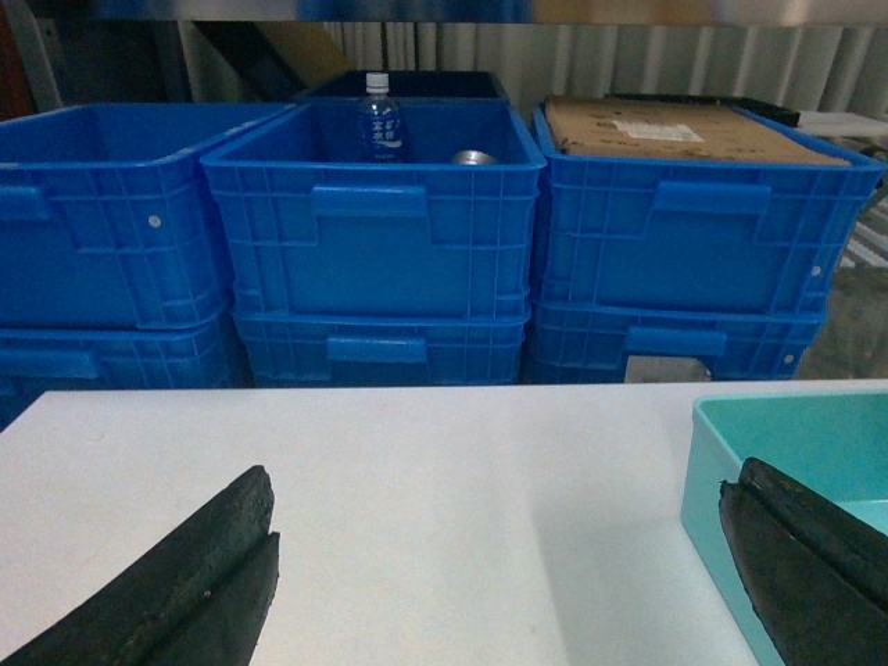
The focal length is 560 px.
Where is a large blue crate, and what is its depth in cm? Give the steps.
Location: (335, 235)
Edges: (220, 207), (533, 210)
Apparent size = √((533 - 220)² + (210 - 207)²) = 313 px
Physical size ≈ 29.1 cm
Distance from the camera = focal length × physical size / apparent size = 560 × 29.1 / 313 = 52.1 cm
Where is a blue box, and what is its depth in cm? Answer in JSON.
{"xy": [661, 235], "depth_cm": 56.5}
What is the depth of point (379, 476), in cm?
46.0
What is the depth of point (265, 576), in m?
0.099
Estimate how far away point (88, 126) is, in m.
0.741
